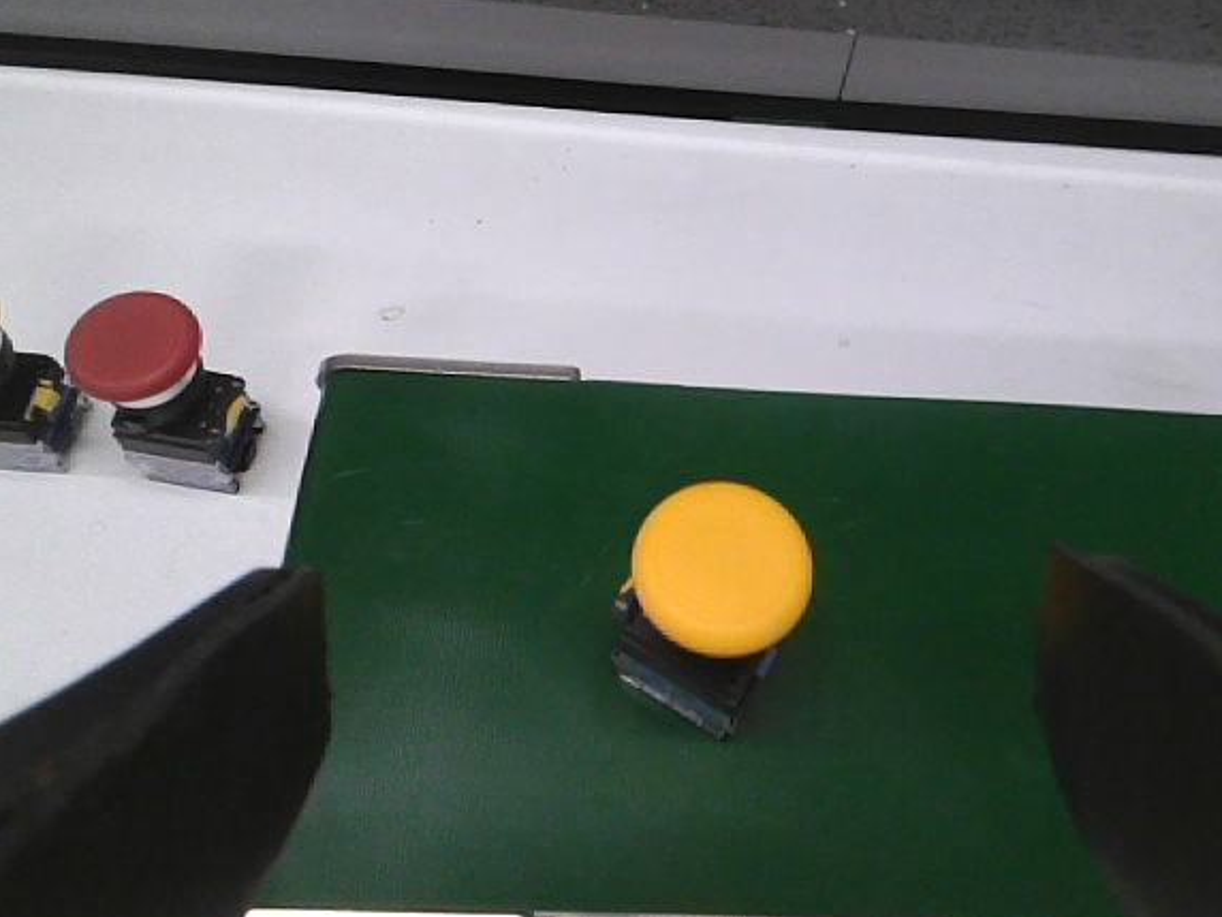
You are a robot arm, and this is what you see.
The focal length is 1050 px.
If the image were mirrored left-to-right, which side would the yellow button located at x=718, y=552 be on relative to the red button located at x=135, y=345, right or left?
left
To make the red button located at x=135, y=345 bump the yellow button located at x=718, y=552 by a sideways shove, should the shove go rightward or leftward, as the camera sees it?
rightward
